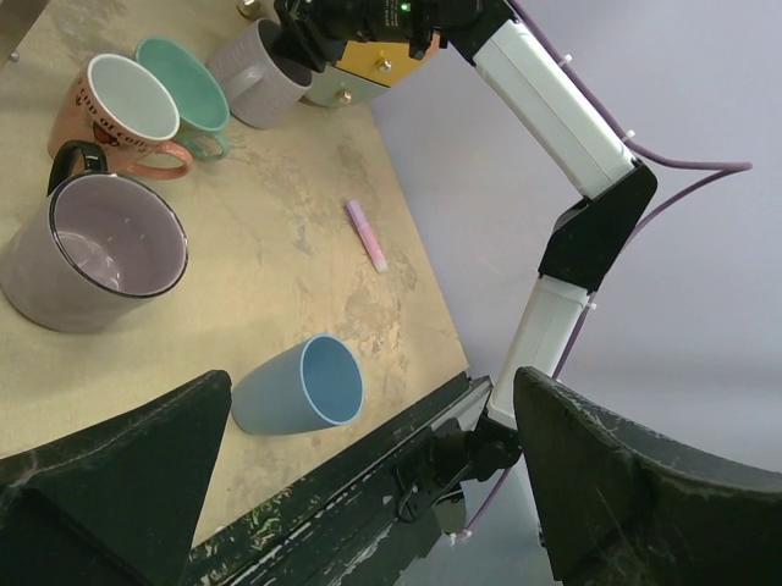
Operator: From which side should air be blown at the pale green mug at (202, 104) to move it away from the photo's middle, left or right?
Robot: right
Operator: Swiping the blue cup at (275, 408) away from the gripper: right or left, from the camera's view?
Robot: left
